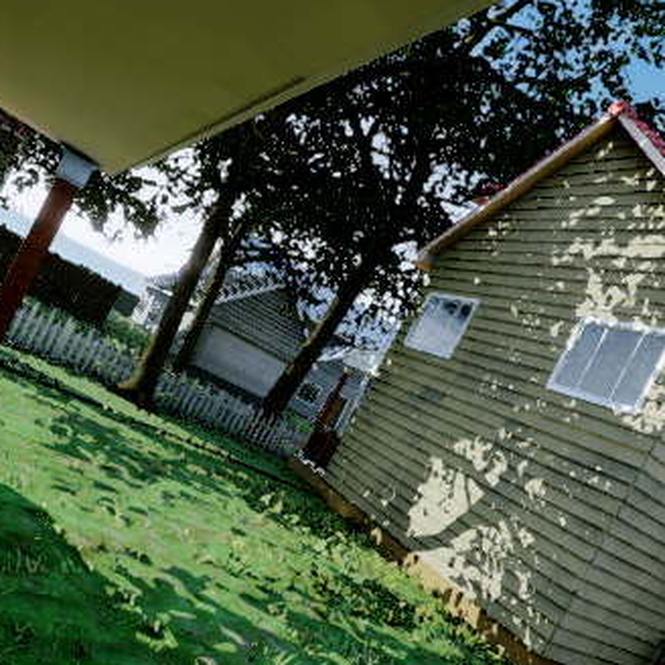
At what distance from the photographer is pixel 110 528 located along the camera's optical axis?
6770 millimetres

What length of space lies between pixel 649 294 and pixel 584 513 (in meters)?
3.66

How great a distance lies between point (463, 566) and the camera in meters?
10.3

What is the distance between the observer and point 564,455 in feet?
31.9

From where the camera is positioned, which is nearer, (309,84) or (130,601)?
(309,84)

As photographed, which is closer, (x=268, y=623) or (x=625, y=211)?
(x=268, y=623)

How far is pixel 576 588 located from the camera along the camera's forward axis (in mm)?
8333

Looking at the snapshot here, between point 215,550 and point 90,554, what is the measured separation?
1.54 meters

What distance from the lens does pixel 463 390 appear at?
12.7 m

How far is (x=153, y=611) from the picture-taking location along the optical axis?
528 centimetres

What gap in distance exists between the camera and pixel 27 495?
663 centimetres

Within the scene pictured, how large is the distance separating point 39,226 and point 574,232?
33.4 feet

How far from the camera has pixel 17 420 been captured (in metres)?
9.24

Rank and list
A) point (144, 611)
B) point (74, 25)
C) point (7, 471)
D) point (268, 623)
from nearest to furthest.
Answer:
point (74, 25), point (144, 611), point (268, 623), point (7, 471)

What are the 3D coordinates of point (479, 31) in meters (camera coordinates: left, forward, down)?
(-4.86, 22.39, -9.35)

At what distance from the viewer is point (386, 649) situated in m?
6.72

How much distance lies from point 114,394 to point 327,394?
27.8m

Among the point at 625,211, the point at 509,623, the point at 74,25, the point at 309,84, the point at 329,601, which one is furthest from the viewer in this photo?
the point at 625,211

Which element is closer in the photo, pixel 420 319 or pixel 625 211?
pixel 625 211

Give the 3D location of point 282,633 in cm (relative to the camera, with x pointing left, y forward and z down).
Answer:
(49, 601, 295)

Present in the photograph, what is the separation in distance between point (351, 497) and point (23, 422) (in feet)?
23.1

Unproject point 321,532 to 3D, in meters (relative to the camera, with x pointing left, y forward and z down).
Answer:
(0.18, 11.08, 3.55)

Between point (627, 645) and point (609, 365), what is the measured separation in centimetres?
442
